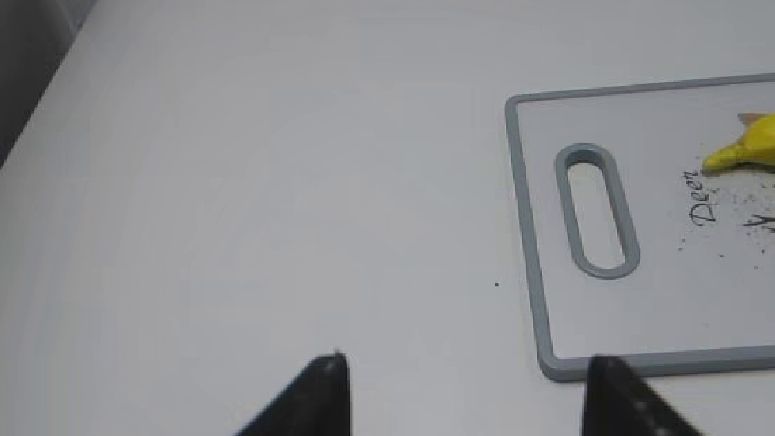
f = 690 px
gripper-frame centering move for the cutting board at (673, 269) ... right by 0.123 metres / down by 0.092 metres
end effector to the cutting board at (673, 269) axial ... 0.266 metres
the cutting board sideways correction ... right by 0.123 metres
